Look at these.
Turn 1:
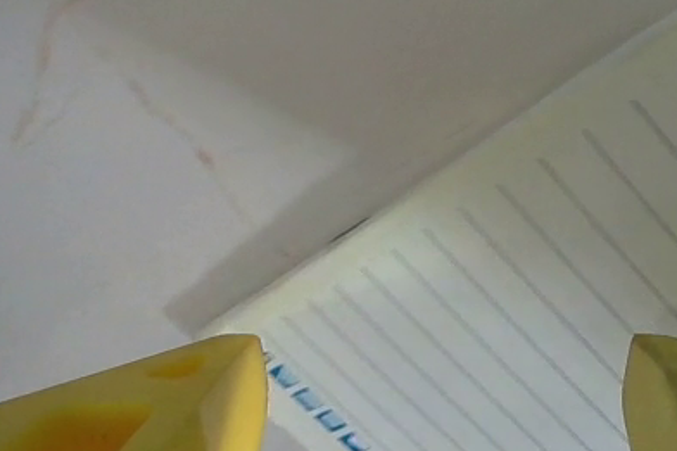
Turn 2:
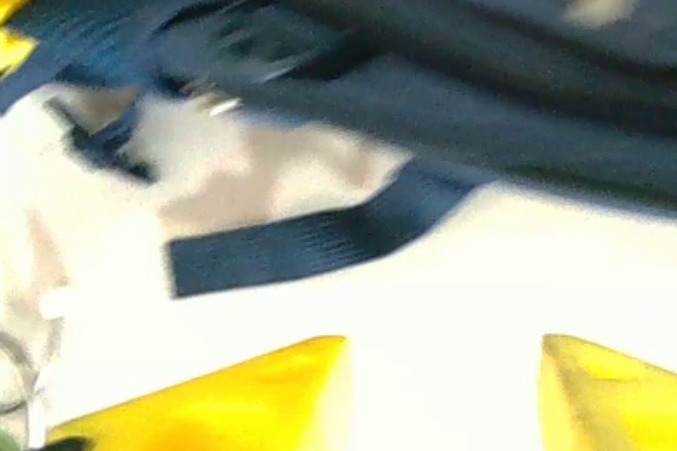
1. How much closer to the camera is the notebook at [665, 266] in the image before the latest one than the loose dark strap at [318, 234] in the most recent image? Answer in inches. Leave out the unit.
6.2
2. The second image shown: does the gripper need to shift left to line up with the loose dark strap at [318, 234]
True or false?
true
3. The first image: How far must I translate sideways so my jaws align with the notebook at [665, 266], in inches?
1.3 right
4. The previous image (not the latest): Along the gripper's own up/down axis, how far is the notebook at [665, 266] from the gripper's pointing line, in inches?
0.3 up
